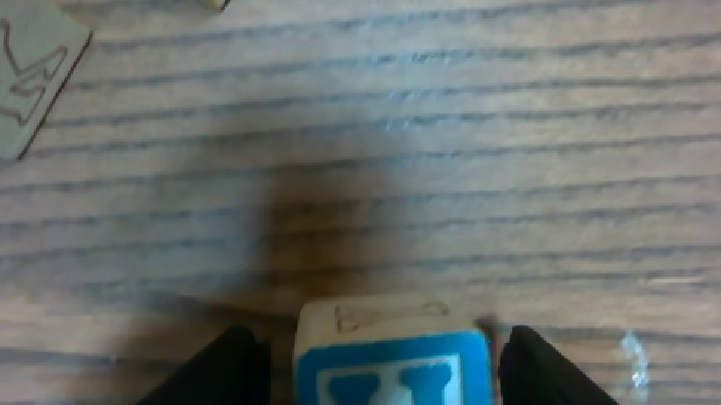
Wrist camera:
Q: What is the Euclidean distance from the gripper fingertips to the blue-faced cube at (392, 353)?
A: approx. 2.2 cm
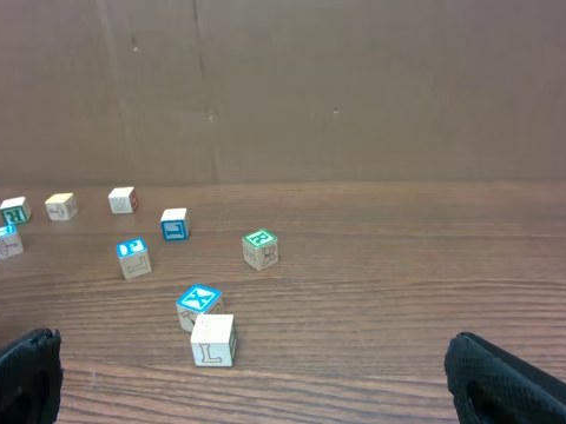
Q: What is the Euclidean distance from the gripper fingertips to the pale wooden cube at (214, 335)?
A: approx. 21.7 cm
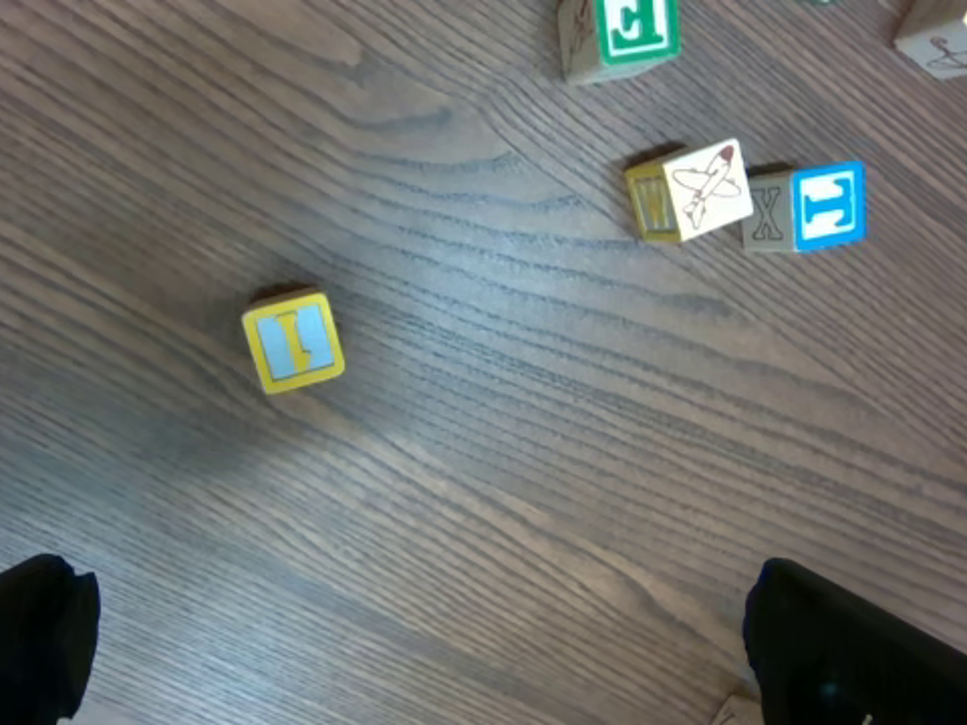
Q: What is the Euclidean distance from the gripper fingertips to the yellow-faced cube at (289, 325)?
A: approx. 14.1 cm
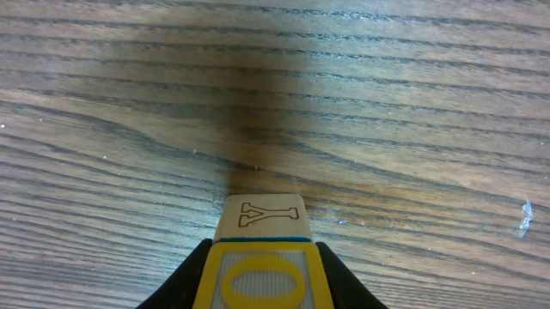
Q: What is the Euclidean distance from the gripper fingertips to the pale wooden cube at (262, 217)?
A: approx. 1.5 cm
